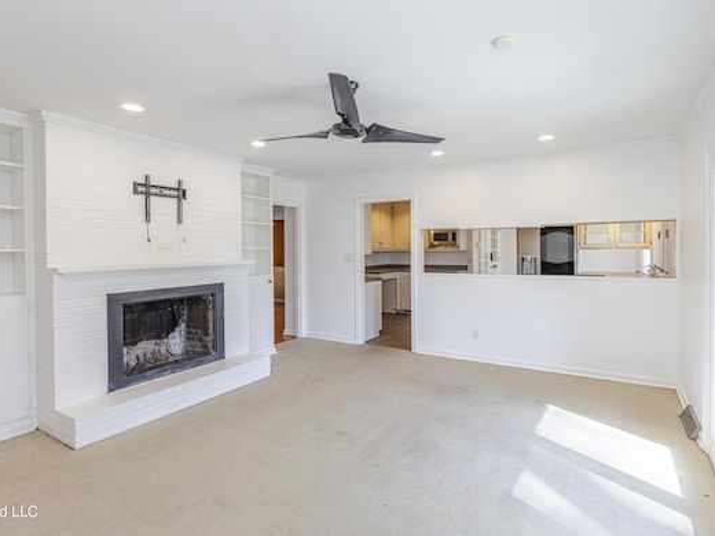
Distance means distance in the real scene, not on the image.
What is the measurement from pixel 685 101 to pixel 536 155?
5.43ft

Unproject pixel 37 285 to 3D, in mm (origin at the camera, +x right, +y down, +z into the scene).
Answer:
(-2528, 136, 3345)

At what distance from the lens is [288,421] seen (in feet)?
11.0

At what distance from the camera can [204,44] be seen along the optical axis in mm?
2205

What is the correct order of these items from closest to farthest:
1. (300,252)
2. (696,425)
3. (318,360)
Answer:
(696,425) < (318,360) < (300,252)

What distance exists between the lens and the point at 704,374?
2717 mm

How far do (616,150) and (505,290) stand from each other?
186 cm

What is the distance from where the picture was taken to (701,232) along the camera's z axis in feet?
9.33

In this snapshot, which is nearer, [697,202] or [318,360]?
[697,202]

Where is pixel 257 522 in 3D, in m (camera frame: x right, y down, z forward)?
(-0.51, 1.30, 2.12)

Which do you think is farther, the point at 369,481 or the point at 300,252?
the point at 300,252

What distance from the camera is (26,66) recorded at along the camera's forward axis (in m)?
2.47

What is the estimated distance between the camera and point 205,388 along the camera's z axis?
392 centimetres

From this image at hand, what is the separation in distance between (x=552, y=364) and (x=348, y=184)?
3558mm

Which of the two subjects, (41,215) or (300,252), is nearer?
(41,215)

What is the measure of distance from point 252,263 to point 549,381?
11.4 feet

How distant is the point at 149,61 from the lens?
2.39m

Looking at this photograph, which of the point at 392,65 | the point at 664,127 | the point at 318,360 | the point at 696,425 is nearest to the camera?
the point at 392,65

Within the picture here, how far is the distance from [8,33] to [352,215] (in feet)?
13.9

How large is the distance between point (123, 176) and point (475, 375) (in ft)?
13.1

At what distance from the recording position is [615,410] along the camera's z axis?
3433 mm

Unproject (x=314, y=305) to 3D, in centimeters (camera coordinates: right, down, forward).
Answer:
(-66, 59, 643)

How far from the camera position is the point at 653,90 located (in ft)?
9.06
